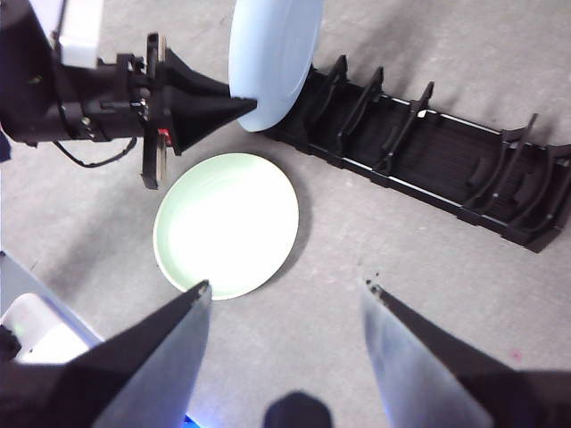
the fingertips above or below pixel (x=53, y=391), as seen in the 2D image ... above
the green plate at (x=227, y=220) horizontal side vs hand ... left
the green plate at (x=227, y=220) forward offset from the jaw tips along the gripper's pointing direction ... 39 cm
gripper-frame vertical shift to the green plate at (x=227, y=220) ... down by 14 cm
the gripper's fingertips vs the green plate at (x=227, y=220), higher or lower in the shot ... lower
